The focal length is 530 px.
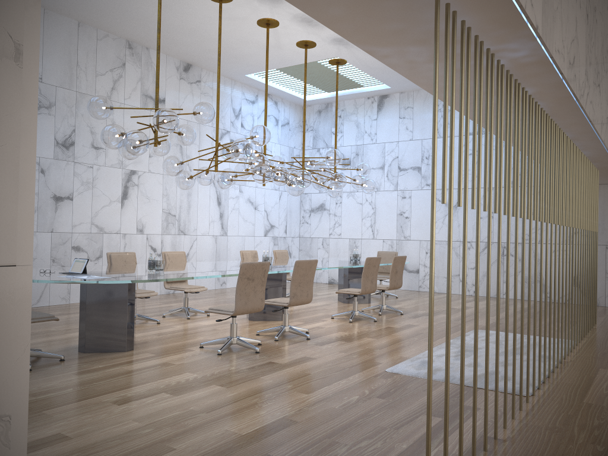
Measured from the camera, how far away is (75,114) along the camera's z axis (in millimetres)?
9309

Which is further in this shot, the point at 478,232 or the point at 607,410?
the point at 607,410

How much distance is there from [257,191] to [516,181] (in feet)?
32.9

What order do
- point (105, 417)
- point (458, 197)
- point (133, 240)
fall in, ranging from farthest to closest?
point (133, 240)
point (105, 417)
point (458, 197)

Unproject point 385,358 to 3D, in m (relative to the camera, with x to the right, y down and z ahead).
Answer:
(0.88, 1.40, 5.65)

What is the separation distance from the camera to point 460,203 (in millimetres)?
2765

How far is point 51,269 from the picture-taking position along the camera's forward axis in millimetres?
6034

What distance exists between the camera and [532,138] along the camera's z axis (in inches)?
167

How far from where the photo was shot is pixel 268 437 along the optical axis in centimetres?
337

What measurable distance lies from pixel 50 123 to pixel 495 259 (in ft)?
31.1

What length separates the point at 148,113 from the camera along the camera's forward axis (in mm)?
10610

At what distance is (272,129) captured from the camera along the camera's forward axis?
45.8 ft

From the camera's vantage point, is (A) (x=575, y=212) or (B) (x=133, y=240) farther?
(B) (x=133, y=240)

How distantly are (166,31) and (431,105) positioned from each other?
21.5 ft

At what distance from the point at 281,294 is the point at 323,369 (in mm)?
2904

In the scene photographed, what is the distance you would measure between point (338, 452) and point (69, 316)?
6.07 meters

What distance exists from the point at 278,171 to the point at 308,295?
1859 millimetres

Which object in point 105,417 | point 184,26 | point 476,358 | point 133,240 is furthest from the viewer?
point 133,240

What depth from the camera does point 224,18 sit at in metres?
9.07

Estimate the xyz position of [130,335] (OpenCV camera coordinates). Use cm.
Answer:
(-188, 116, 571)

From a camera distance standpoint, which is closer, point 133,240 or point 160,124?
point 160,124

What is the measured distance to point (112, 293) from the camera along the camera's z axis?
5633 mm

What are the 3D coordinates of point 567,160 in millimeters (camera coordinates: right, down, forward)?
(2880, -742, 5745)
